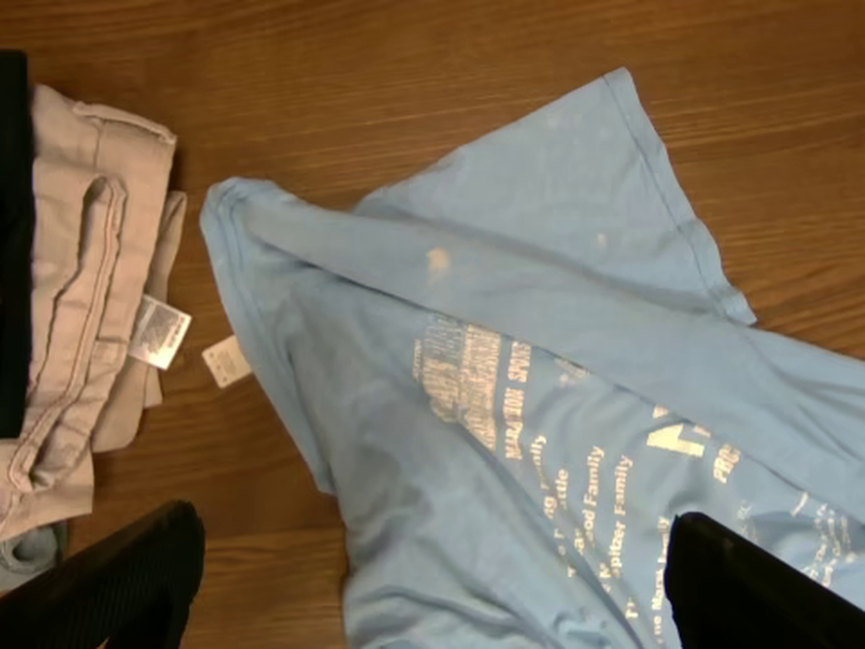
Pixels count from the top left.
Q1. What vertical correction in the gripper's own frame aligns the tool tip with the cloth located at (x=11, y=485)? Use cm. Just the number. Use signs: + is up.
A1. -13.0

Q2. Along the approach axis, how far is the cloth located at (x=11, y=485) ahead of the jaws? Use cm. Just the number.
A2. 15.6

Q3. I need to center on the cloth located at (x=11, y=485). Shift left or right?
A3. left

